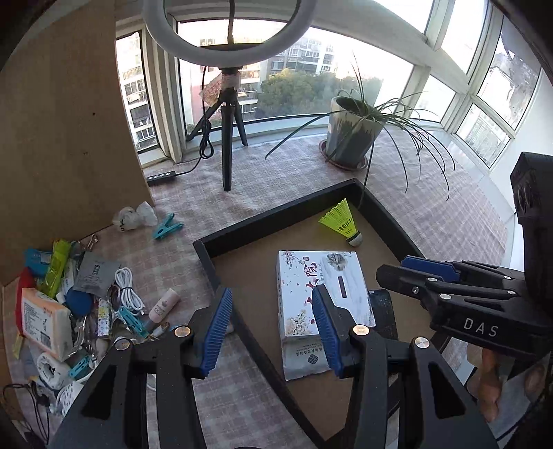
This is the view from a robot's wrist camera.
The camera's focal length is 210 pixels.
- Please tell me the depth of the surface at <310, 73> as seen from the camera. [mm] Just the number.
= 449
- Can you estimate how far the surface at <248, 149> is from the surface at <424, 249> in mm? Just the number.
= 466
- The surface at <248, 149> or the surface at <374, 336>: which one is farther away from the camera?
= surface at <248, 149>
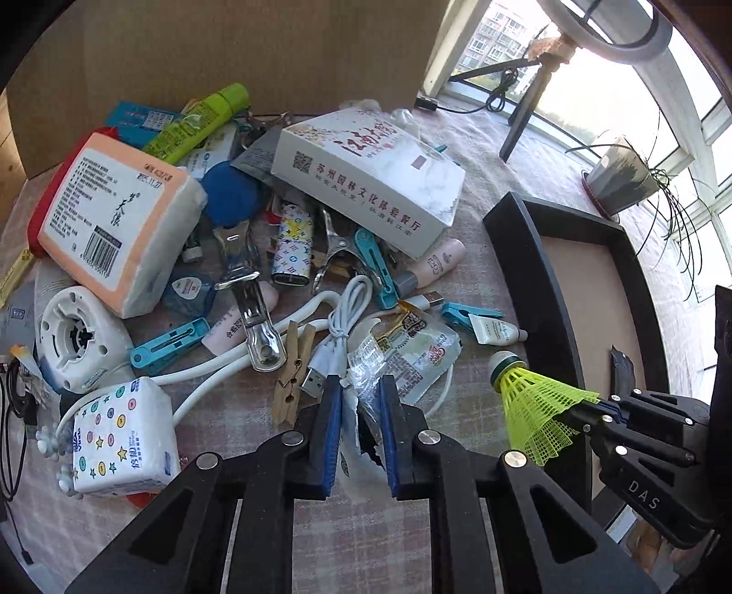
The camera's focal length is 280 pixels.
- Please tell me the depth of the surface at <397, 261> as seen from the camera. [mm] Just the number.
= 194
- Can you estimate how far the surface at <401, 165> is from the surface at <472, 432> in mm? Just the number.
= 193
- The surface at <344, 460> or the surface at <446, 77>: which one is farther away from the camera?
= surface at <446, 77>
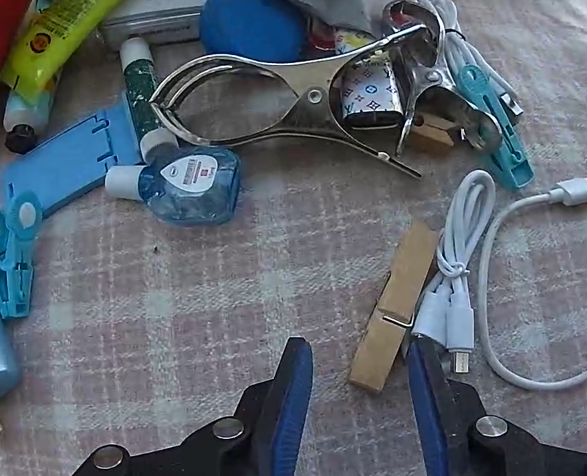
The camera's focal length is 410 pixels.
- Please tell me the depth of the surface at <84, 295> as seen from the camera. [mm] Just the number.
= 149
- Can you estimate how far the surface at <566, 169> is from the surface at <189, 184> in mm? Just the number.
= 166
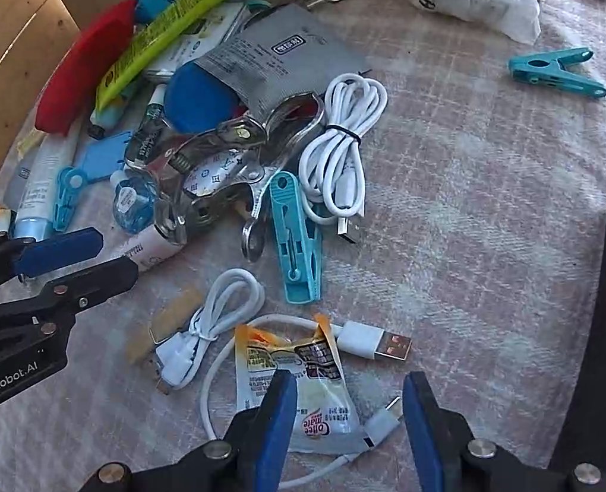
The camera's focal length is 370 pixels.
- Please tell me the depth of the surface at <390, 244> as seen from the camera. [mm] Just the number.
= 155
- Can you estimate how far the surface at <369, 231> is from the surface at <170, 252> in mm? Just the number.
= 103
